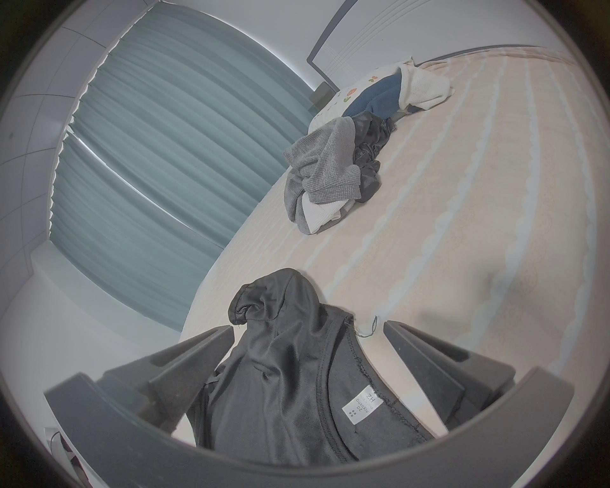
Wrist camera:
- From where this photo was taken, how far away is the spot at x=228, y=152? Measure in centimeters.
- 120.1 cm.
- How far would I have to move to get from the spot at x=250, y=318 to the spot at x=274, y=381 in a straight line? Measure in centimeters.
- 13.7 cm.
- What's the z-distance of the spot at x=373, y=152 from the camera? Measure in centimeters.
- 30.2 cm.
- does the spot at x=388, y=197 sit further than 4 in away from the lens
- Yes.
